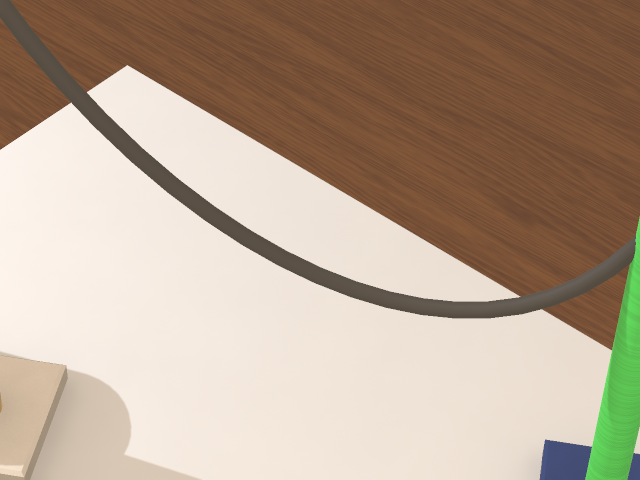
(1) Which is at less depth: the surface at (x=114, y=187) or the surface at (x=338, y=289)?
Solution: the surface at (x=338, y=289)
(2) Estimate the distance between the camera and the surface at (x=28, y=474). Report lengths in metres. Round it.
Solution: 0.94m
(3) distance from camera to the surface at (x=11, y=223)? Report lengths in metres. Round it.
Solution: 1.08m
(4) For this photo, is the surface at (x=475, y=262) or the surface at (x=628, y=346) closer to the camera?
Solution: the surface at (x=628, y=346)
(5) Depth reading at the surface at (x=565, y=273)? Report lengths in metres. Round it.
Solution: 2.04m
(6) If you measured straight from the surface at (x=28, y=474) to the surface at (x=565, y=273) with a ruler, what would you get? Report lengths in metres. Round it.
Solution: 1.19m
(7) Estimate the real-world distance between the surface at (x=338, y=289) and the surface at (x=628, y=346). Report lengths in metres. Round it.
Solution: 0.14m
(8) What is the distance between the surface at (x=114, y=187) and the surface at (x=11, y=223), measured point to point? Report lengths in metres. Round it.
Solution: 0.07m
